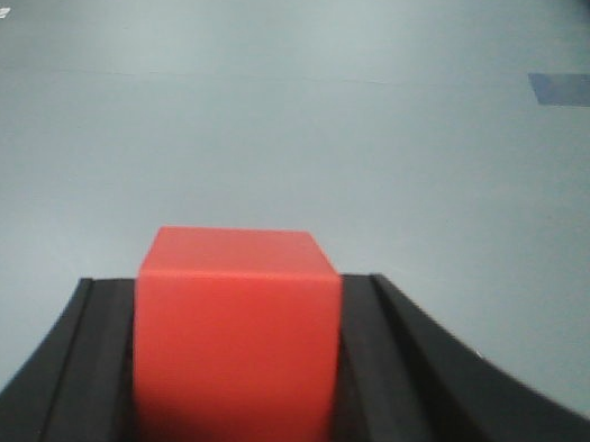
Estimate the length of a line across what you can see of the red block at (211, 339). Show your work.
Physical span ≈ 3.2 cm
Endpoints: (134, 339), (337, 339)
Span in the image = 337 - 134 = 203 px
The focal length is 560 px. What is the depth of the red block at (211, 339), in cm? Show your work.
Depth = focal length · physical span / span in the image = 560 · 3.2 / 203 = 8.8 cm
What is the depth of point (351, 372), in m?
0.08
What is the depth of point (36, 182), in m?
1.43
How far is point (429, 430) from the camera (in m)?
0.07
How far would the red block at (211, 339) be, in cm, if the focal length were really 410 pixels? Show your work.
Depth = focal length · physical span / span in the image = 410 · 3.2 / 203 = 6.5 cm
